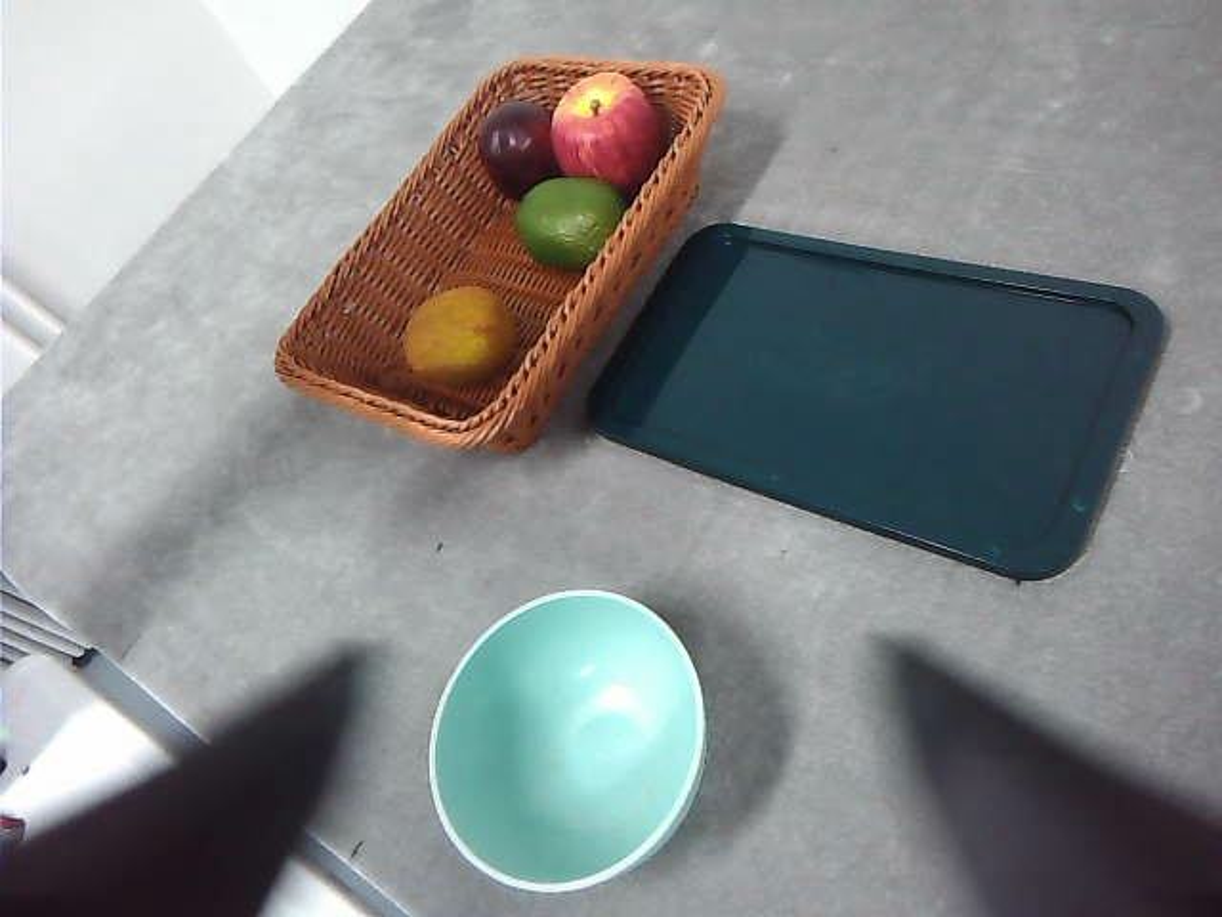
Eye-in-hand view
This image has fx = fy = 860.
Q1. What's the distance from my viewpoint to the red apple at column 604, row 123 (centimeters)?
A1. 52.0 centimeters

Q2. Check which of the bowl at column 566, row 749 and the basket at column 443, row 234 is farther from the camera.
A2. the basket

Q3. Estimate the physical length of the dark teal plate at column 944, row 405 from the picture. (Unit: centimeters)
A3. 26.6 centimeters

